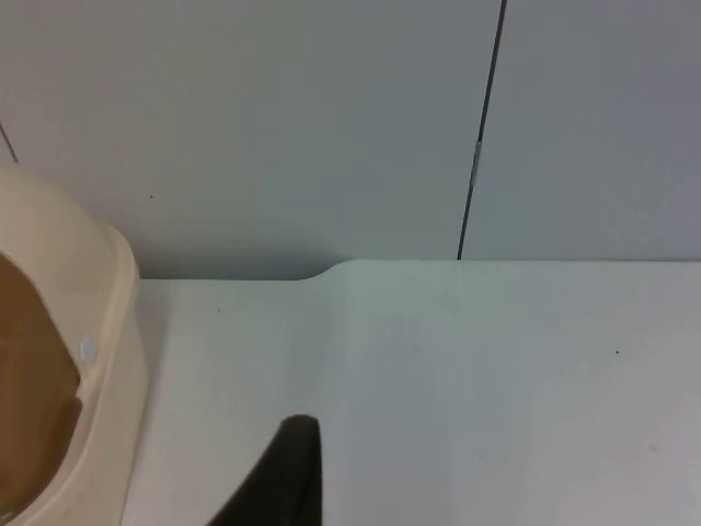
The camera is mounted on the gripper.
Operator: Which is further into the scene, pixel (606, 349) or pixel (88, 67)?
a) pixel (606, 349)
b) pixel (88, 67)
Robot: a)
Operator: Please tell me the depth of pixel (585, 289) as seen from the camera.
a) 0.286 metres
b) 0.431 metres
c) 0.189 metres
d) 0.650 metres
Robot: d)
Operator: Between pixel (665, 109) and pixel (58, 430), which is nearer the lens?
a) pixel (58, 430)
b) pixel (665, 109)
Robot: a)
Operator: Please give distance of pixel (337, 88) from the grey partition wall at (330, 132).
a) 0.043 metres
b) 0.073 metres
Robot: a)
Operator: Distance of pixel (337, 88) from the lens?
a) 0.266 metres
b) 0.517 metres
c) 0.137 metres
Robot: b)
